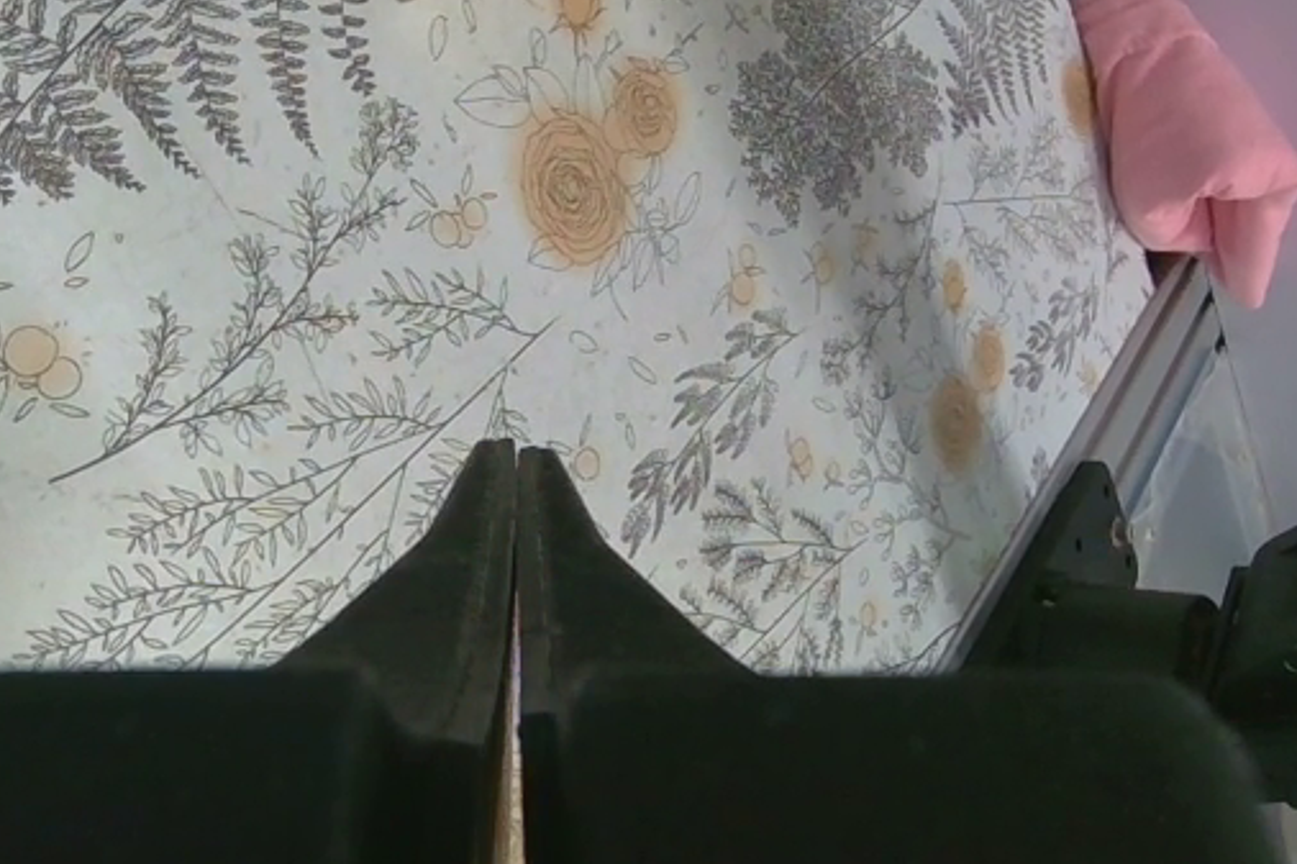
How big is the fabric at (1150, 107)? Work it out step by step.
Actual size: about 17.4 cm
Endpoints: (1077, 16), (1276, 265)
Size in the image = sqrt((1276 - 1077)^2 + (265 - 16)^2) = 319 px
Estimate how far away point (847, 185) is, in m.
0.404
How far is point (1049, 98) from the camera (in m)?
0.529
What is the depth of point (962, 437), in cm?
44.5
